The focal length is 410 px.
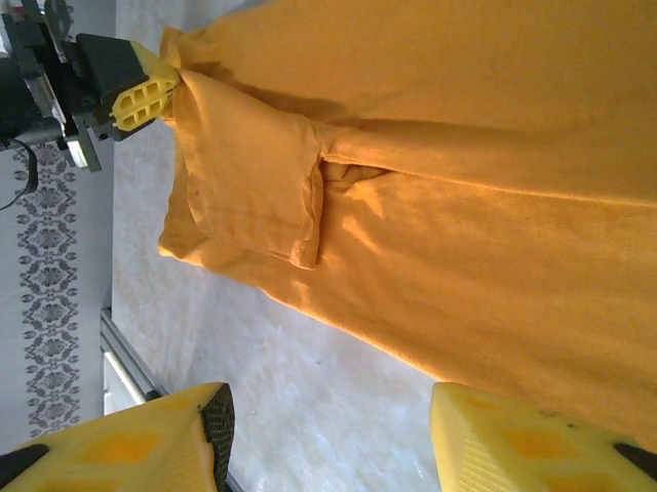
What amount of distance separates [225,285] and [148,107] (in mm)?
159

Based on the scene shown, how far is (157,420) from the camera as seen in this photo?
7.2 cm

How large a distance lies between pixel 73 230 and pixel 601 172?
64.0 cm

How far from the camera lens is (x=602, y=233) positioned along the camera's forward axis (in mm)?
153

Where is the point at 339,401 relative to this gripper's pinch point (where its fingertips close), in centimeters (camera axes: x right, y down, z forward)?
(0.6, 6.5, 17.5)

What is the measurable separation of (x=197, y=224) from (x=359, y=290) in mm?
179

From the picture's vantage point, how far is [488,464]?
0.202ft

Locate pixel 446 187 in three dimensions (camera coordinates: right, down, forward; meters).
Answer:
(0.057, -0.031, 0.198)

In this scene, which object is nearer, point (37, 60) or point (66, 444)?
point (66, 444)

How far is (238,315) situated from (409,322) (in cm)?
17.8

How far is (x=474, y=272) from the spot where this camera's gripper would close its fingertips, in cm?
12.1

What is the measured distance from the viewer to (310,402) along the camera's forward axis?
29.0cm

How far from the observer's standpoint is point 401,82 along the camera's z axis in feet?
0.688

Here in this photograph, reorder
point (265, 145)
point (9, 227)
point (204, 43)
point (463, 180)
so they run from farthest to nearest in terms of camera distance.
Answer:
1. point (9, 227)
2. point (204, 43)
3. point (265, 145)
4. point (463, 180)

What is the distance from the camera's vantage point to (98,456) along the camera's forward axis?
6.3cm

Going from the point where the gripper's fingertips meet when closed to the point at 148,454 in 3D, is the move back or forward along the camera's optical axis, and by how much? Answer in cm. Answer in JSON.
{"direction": "back", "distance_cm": 3.1}

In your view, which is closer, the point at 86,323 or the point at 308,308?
the point at 308,308

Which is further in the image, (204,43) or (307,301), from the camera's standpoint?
(204,43)

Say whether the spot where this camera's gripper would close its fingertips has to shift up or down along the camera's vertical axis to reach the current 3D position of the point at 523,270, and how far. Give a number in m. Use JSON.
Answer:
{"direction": "up", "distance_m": 0.027}

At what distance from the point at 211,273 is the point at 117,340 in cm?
32.8

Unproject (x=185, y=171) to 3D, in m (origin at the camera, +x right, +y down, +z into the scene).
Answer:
(-0.139, -0.076, 0.390)

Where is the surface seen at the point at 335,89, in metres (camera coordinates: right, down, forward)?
(0.004, -0.097, 0.242)

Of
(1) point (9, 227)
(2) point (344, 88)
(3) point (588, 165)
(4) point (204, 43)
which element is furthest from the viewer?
(1) point (9, 227)

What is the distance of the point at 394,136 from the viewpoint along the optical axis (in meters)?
0.208

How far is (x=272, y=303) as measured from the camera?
31.2 cm

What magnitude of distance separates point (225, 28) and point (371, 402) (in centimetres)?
28.3

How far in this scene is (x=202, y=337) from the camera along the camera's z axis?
40.2 centimetres
